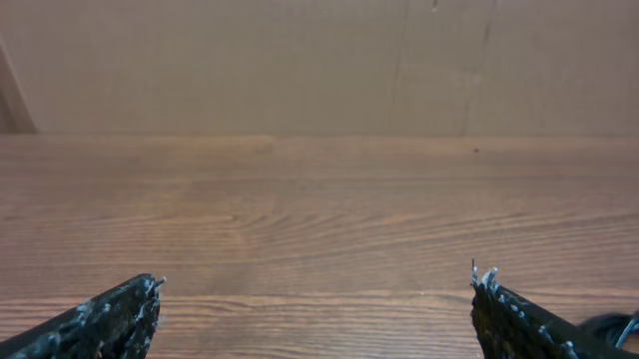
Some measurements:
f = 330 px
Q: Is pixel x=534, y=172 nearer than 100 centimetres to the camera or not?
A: Yep
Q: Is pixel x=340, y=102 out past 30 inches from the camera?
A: Nope
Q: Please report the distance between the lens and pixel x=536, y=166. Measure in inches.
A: Its depth is about 20.8 inches.
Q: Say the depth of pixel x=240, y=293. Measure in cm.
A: Around 29.9 centimetres.
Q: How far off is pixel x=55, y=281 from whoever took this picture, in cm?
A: I'd estimate 30.7 centimetres.
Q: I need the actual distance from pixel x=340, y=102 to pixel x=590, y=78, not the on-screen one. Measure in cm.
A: Close to 46.3 centimetres.
